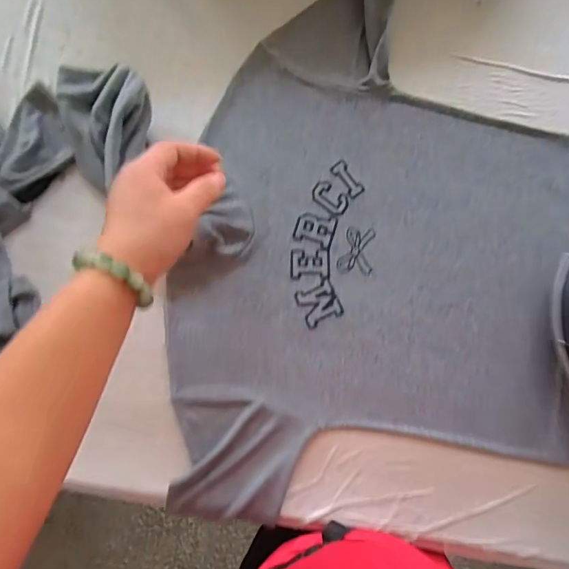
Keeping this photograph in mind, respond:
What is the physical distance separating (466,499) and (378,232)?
14.40 inches

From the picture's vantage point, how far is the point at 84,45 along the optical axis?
565 millimetres

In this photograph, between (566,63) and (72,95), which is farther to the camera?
(566,63)

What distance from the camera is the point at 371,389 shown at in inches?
19.93

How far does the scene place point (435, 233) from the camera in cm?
53.3

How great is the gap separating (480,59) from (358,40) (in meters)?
0.173

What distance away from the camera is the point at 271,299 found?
1.714 ft

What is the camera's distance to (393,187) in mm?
538

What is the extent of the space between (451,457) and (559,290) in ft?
0.836

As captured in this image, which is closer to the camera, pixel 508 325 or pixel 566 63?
pixel 508 325

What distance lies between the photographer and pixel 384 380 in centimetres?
50.7

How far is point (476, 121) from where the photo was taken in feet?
1.813

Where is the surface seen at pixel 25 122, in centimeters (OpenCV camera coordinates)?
(-31.0, -19.4, 54.6)

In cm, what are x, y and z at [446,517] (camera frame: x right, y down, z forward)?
(21.2, 30.2, 49.0)

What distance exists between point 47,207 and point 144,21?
0.881ft

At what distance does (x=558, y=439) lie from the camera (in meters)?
0.495

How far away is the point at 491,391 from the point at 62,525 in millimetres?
1467

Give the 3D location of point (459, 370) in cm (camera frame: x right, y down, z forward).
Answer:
(23.2, 11.4, 51.0)

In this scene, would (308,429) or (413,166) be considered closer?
(308,429)

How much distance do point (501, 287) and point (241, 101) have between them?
417mm

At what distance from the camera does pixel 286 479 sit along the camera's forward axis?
48.6 centimetres
